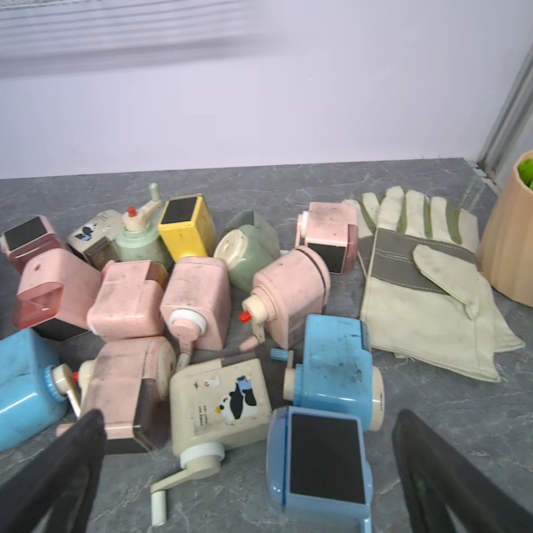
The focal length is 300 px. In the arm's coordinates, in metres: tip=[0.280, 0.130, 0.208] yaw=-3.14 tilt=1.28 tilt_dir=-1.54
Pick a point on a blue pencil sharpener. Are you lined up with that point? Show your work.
Blue pencil sharpener: at (337, 382)
Where the gripper would land if it went straight down: (271, 527)
Gap right in the image ≈ 0.059 m
Gap up in the image ≈ 0.076 m
Image right, in the arm's axes = (cos(yaw), sin(yaw)) = (cos(-3.14), sin(-3.14)) = (-1.000, -0.002)
Image up, in the arm's axes = (-sin(yaw), cos(yaw)) = (0.002, -1.000)
Move = gap right × image right + gap up × image up = 0.059 × (-1.000, -0.002) + 0.076 × (0.002, -1.000) = (-0.059, -0.076) m
New position = tip + move = (0.280, 0.130) + (-0.059, -0.076) = (0.221, 0.054) m
Length of the move = √((-0.059)² + (-0.076)²) = 0.096 m
Lined up (within 0.02 m)? 0.096 ≥ 0.02, so no
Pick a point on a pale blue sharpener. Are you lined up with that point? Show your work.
Pale blue sharpener: at (14, 404)
Where the gripper would land if it went straight down: (271, 527)
Gap right in the image ≈ -0.208 m
Gap up in the image ≈ 0.068 m
Image right, in the arm's axes = (cos(yaw), sin(yaw)) = (cos(-3.14), sin(-3.14)) = (-1.000, -0.002)
Image up, in the arm's axes = (-sin(yaw), cos(yaw)) = (0.002, -1.000)
Move = gap right × image right + gap up × image up = -0.208 × (-1.000, -0.002) + 0.068 × (0.002, -1.000) = (0.208, -0.068) m
New position = tip + move = (0.280, 0.130) + (0.208, -0.068) = (0.488, 0.062) m
Length of the move = √(0.208² + (-0.068)²) = 0.219 m
Lined up (within 0.02 m)? 0.219 ≥ 0.02, so no
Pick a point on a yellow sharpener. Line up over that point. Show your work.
Yellow sharpener: at (186, 228)
Where the gripper would land if it went straight down: (271, 527)
Gap right in the image ≈ -0.078 m
Gap up in the image ≈ 0.232 m
Image right, in the arm's axes = (cos(yaw), sin(yaw)) = (cos(-3.14), sin(-3.14)) = (-1.000, -0.002)
Image up, in the arm's axes = (-sin(yaw), cos(yaw)) = (0.002, -1.000)
Move = gap right × image right + gap up × image up = -0.078 × (-1.000, -0.002) + 0.232 × (0.002, -1.000) = (0.078, -0.232) m
New position = tip + move = (0.280, 0.130) + (0.078, -0.232) = (0.358, -0.102) m
Length of the move = √(0.078² + (-0.232)²) = 0.245 m
Lined up already (within 0.02 m)? 0.245 ≥ 0.02, so no
